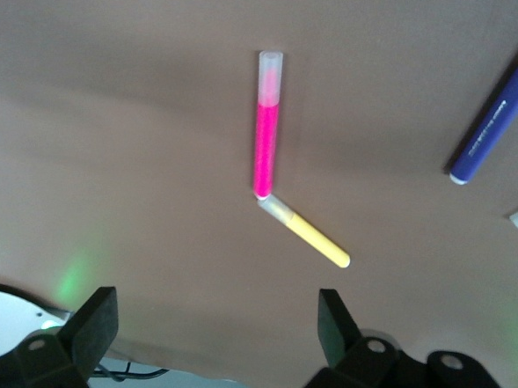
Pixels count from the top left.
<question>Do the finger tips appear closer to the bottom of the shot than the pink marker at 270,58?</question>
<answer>Yes.</answer>
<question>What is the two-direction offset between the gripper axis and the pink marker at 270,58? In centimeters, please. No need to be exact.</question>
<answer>About 3cm right and 14cm up.</answer>
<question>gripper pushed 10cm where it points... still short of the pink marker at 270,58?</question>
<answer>no</answer>
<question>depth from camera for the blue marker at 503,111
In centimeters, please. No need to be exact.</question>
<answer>It's about 23cm away.</answer>
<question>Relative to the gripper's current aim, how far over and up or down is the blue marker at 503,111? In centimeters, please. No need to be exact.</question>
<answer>About 19cm right and 10cm up.</answer>
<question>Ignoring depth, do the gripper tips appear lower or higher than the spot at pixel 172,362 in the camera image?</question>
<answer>In the camera image, the gripper tips appear higher than the spot at pixel 172,362.</answer>
